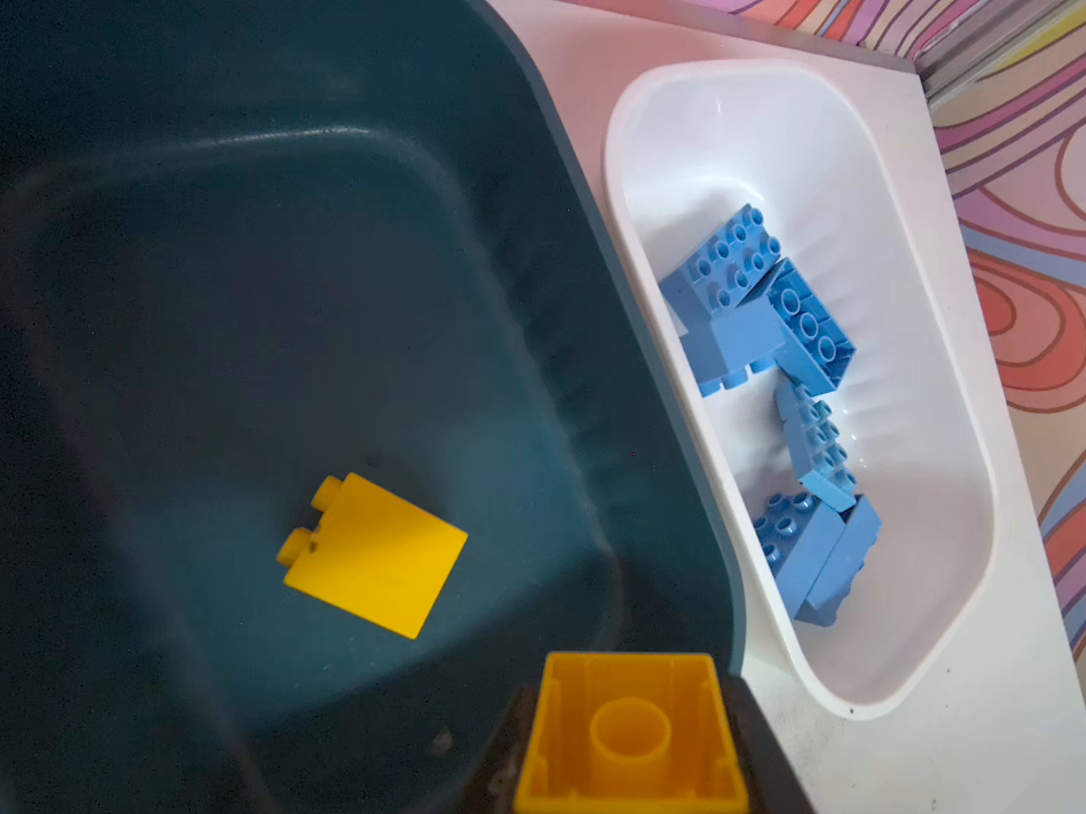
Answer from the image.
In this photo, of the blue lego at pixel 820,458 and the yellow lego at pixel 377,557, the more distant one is the blue lego.
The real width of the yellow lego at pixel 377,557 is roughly 3.8 cm.
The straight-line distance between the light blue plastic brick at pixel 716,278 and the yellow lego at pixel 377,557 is 18.3 cm.
